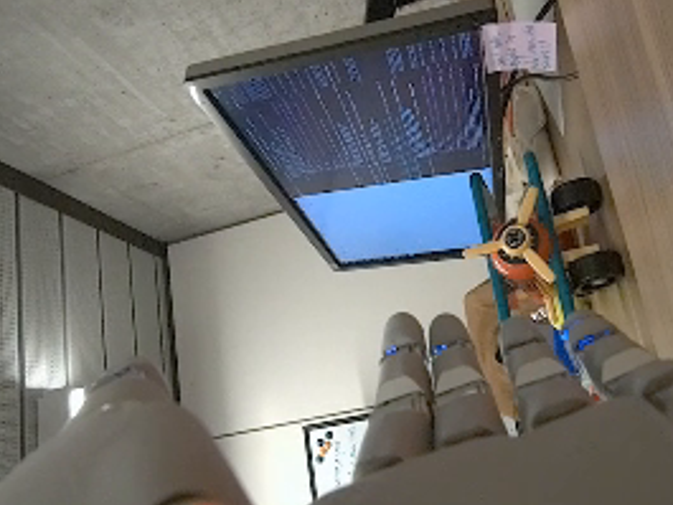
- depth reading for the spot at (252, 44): 1.56 meters
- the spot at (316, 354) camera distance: 2.32 meters
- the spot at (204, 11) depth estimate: 1.43 meters
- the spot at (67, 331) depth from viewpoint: 1.95 meters
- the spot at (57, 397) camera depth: 1.81 meters
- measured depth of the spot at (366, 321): 2.28 meters
